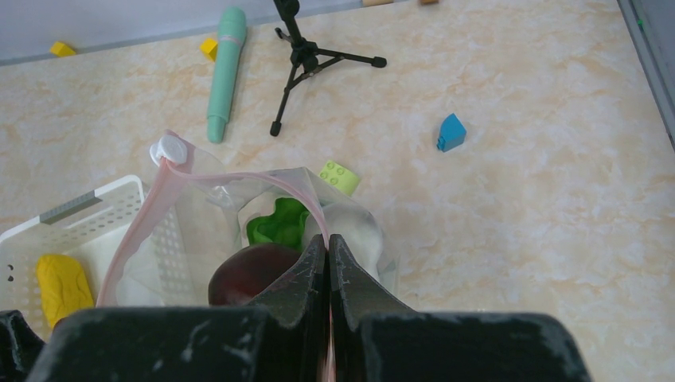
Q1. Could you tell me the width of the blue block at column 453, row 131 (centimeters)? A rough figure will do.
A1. 3 centimeters

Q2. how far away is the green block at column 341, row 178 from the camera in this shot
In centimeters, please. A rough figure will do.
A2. 45 centimeters

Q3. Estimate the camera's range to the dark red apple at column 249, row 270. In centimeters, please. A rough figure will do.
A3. 19 centimeters

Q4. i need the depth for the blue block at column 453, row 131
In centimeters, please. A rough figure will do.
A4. 43 centimeters

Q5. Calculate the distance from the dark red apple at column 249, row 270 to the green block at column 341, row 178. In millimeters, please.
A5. 268 millimeters

